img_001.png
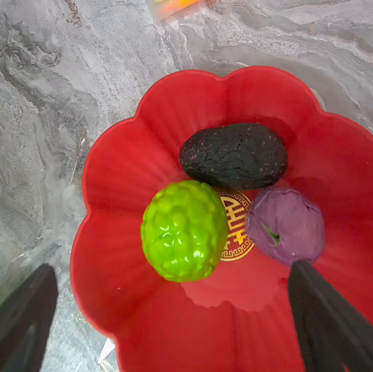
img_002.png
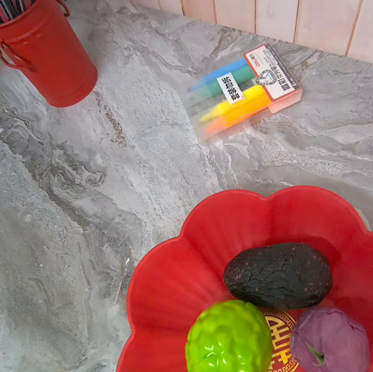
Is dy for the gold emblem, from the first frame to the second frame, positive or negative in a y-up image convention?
Negative
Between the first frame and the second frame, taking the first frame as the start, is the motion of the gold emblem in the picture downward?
Yes
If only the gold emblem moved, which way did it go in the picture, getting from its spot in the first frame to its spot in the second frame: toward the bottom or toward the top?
Toward the bottom
